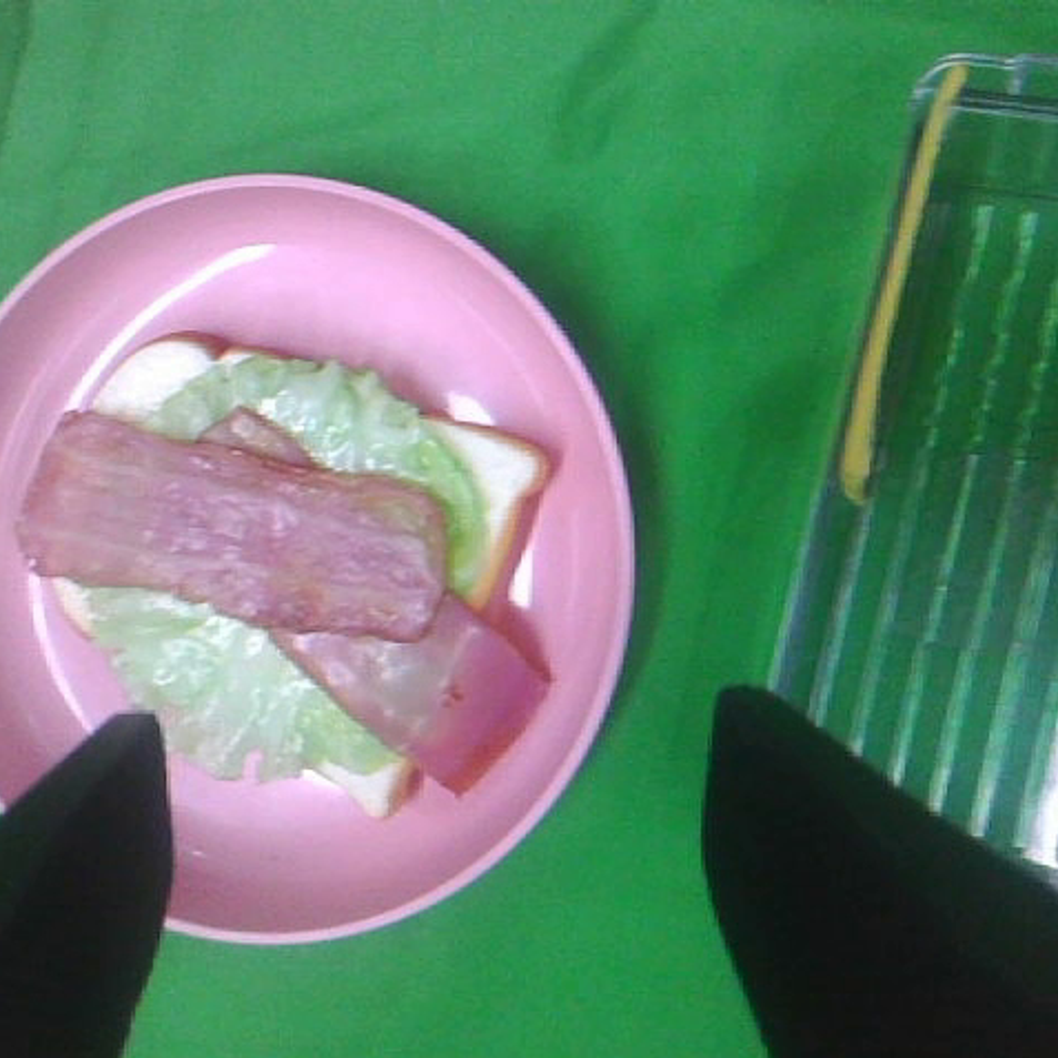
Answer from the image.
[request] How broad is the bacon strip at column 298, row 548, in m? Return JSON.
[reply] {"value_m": 0.044}
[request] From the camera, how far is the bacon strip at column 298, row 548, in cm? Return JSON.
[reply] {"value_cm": 29.9}
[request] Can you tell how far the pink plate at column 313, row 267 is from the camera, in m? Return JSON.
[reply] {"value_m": 0.329}
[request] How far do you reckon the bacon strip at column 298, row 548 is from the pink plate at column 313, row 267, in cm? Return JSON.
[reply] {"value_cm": 8.7}
